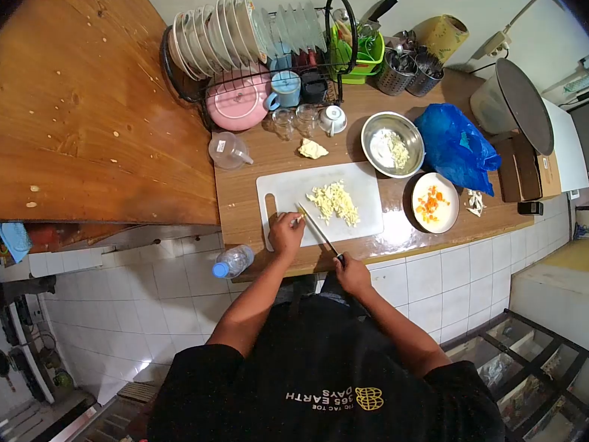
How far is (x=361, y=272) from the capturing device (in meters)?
0.574

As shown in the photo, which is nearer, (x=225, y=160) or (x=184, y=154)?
(x=184, y=154)

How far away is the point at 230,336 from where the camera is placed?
0.370 m

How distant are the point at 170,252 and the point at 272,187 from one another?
106.3cm

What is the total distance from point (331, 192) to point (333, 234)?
12.3 centimetres

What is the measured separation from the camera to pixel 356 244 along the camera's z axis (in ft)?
2.260

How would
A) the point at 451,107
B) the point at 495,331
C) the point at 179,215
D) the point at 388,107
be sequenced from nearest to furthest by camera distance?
the point at 179,215, the point at 451,107, the point at 388,107, the point at 495,331

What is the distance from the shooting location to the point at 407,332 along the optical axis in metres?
0.408

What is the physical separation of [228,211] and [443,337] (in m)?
1.755

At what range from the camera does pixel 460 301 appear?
4.476 feet

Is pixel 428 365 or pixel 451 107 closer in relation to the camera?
pixel 428 365

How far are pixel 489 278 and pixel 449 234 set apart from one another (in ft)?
4.305

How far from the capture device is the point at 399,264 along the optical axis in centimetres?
138.3

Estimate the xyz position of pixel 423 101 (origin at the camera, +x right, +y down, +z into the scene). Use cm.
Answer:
(46.7, -44.0, 66.3)

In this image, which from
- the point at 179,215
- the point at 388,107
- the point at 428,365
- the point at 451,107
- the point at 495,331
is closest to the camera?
the point at 428,365

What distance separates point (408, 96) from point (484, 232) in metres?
0.580

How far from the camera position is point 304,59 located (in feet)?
2.050

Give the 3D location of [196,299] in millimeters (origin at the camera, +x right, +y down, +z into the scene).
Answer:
(-674, 535, 1416)

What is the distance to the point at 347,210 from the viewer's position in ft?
2.202

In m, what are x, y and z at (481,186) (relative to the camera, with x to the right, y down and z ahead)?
(0.569, -0.112, 0.528)

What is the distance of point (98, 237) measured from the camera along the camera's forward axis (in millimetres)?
371

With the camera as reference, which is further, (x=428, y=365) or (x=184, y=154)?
(x=184, y=154)

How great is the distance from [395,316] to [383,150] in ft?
1.667
